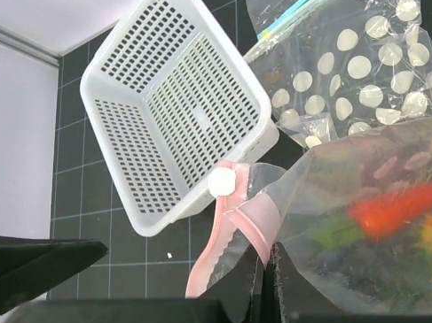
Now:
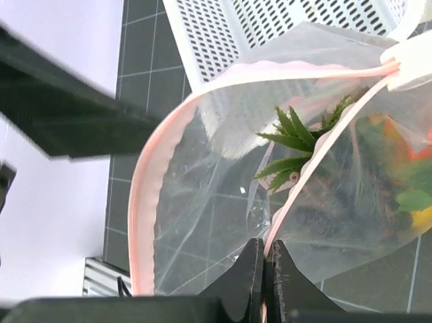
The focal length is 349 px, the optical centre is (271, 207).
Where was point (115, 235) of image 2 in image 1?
out of view
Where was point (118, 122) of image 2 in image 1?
moved
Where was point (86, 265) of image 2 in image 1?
out of view
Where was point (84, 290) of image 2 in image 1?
out of view
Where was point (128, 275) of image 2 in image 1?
out of view
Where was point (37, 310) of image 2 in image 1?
on the gripper
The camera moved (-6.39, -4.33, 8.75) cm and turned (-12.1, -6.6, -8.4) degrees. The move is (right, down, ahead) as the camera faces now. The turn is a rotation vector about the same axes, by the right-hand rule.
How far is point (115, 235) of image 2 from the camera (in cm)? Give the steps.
Match in image 1: out of view, so can't triangulate
Estimated depth ≈ 73.1 cm
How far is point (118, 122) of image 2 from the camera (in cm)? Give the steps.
Match in image 1: it moved, so can't triangulate
Estimated depth ≈ 16.1 cm
